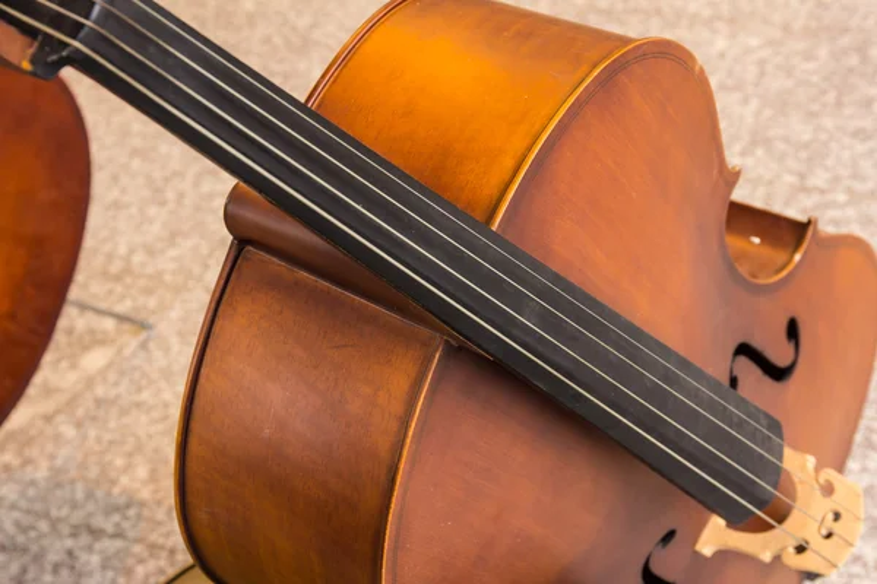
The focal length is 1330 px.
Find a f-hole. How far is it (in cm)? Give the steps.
Position in the image: (766, 362)
Edges: (728, 383), (800, 342)
Span in pixels = √((800 − 728)² + (383 − 342)²) = 83 px
True span ≈ 5.5 cm
Distance from the camera = focal length × true span ÷ span in pixels = 1330 × 5.5 ÷ 83 = 88.1 cm
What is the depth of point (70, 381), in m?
1.150
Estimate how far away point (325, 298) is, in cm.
73.0
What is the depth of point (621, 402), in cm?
71.5
